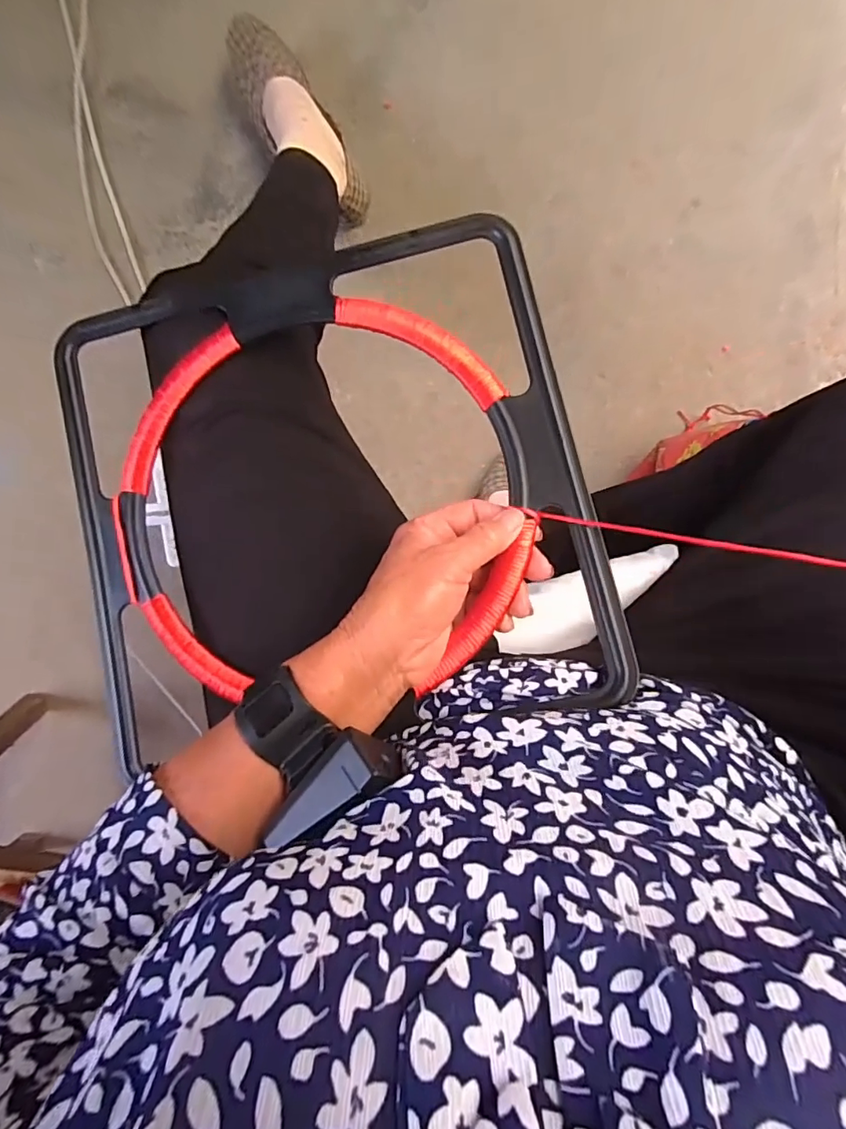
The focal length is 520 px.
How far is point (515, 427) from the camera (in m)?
0.325
